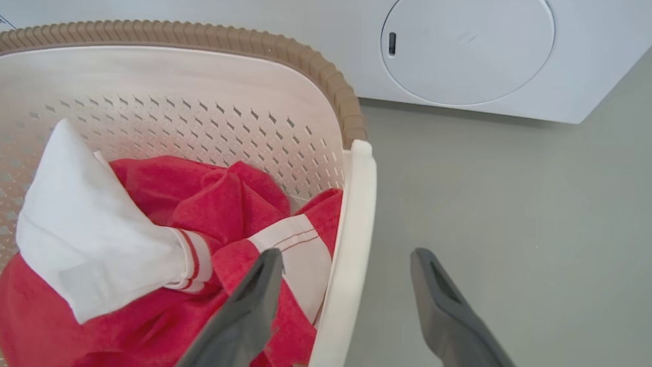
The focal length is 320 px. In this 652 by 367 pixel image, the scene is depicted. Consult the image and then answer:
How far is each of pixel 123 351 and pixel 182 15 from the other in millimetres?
240

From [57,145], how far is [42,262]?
70 mm

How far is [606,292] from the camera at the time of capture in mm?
238

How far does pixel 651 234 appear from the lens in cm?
25.6

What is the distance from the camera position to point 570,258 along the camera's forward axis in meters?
0.26

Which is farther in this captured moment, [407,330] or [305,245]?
[407,330]

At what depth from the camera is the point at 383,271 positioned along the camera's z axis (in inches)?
10.61

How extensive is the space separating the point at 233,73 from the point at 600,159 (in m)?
0.33

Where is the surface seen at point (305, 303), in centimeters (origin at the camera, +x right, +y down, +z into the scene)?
(-1.0, 5.8, 15.1)

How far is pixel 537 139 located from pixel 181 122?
321 mm

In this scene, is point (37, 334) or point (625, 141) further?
point (625, 141)

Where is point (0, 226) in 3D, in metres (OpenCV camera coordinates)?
(-0.232, 0.031, 0.231)

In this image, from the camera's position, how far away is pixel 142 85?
227 millimetres

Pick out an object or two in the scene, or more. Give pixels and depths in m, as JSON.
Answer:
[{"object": "white washing machine", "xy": [609, 33], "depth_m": 0.219}]

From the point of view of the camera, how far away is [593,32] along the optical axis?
8.71 inches

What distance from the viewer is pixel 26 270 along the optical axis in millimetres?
185

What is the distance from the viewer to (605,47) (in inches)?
8.92

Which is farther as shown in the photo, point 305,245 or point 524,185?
point 524,185
